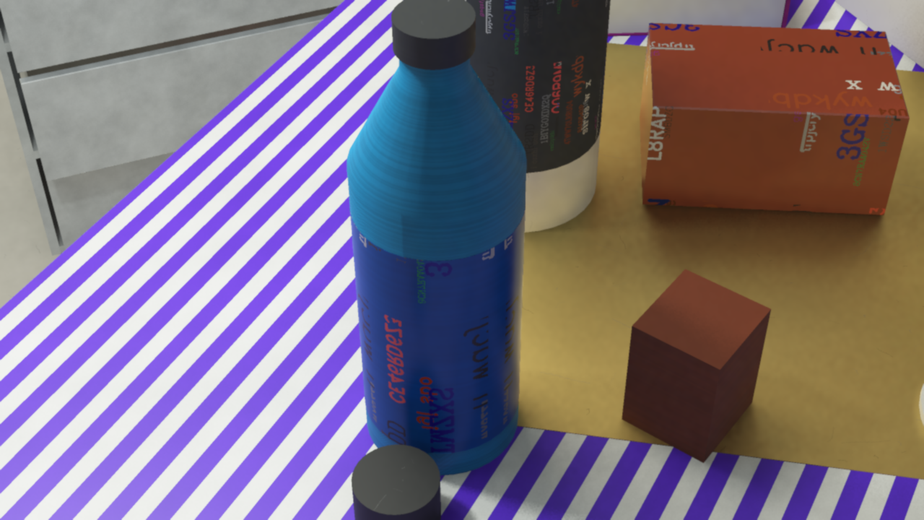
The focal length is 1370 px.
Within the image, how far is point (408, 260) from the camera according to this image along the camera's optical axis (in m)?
0.521

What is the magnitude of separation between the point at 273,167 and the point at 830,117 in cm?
30.2

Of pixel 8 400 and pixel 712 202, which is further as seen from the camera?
pixel 712 202

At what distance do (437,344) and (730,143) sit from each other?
0.237 m

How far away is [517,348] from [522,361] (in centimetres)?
7.3

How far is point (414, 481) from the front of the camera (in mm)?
571

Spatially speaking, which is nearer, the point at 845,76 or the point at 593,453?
the point at 593,453

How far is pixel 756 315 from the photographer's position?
59.2cm

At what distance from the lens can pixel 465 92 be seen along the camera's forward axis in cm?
49.8

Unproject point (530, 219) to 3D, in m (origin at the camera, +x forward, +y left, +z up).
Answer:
(0.720, -0.036, 0.021)

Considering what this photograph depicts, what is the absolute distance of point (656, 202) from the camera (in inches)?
29.11

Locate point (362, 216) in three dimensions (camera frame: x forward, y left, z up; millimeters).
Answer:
(524, 38, 17)

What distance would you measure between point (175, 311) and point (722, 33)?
327mm

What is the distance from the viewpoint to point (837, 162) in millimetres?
712

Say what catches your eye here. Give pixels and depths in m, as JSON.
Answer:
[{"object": "cap", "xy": [396, 485], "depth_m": 0.569}, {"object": "block", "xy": [694, 364], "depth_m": 0.577}]

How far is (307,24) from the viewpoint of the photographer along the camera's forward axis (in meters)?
1.624

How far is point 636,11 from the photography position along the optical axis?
85.6 centimetres

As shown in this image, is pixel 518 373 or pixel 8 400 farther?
pixel 8 400
